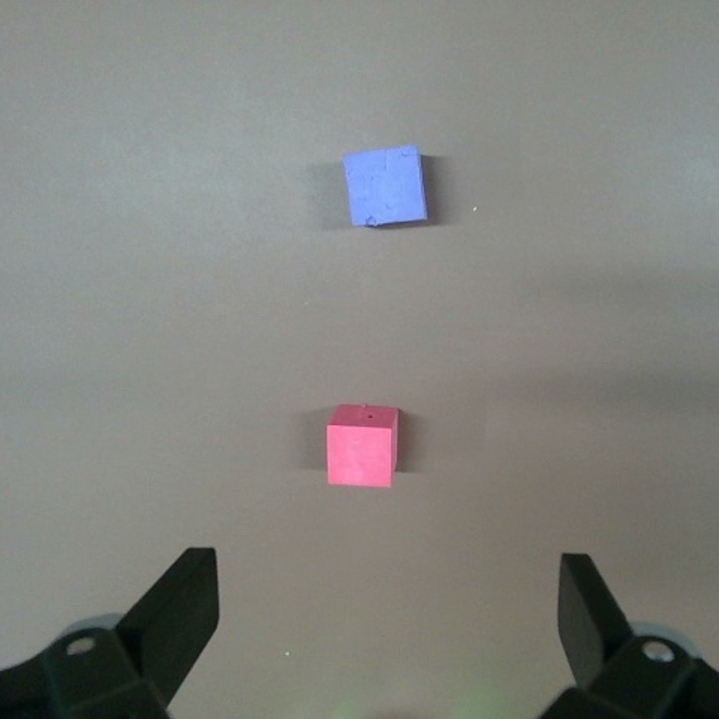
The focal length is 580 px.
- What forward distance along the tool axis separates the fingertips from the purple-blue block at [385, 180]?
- Looks like 0.330 m.
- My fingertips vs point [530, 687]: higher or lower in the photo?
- In the photo, the fingertips appear higher than point [530, 687].
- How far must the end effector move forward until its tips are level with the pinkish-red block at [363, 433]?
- 0.365 m ahead.
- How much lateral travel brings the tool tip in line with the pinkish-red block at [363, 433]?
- It's 0.047 m left.
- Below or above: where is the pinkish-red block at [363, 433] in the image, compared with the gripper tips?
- In the image, the pinkish-red block at [363, 433] is above the gripper tips.
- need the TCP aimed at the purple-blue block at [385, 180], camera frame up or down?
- Looks like up.
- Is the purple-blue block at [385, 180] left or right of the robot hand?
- Left!
